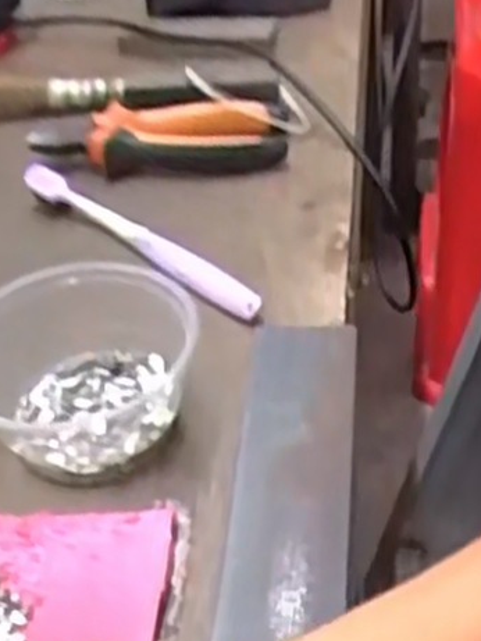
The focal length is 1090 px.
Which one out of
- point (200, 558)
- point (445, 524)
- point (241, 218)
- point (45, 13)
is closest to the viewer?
point (200, 558)

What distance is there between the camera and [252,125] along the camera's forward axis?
26.29 inches

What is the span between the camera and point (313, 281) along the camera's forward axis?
0.555 meters

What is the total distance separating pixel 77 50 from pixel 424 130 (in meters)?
1.273

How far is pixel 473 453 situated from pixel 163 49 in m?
0.467

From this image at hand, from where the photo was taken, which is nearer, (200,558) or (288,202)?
(200,558)

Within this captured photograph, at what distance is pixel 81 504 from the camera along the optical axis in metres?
0.464

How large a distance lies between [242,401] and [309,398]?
31 millimetres

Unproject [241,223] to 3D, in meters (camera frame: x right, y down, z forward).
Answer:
(0.001, -0.052, 0.608)

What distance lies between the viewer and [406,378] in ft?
5.123

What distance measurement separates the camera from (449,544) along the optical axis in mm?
1092

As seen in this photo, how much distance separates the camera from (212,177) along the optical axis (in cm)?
64.7

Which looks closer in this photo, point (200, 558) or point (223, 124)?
point (200, 558)

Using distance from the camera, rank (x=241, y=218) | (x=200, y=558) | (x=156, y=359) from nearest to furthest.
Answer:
(x=200, y=558) → (x=156, y=359) → (x=241, y=218)

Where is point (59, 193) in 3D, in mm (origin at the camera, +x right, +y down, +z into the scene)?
(-102, -70, 629)

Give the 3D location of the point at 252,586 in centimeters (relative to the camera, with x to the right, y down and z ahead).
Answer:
(0.4, 10.2, 41.0)

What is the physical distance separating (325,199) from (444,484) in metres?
0.489

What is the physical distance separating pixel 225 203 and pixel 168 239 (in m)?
0.054

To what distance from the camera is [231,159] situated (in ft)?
2.146

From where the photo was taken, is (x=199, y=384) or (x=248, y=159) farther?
(x=248, y=159)

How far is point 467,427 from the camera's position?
97.6 centimetres

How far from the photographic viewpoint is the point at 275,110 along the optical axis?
26.61 inches

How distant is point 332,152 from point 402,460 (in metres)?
0.862
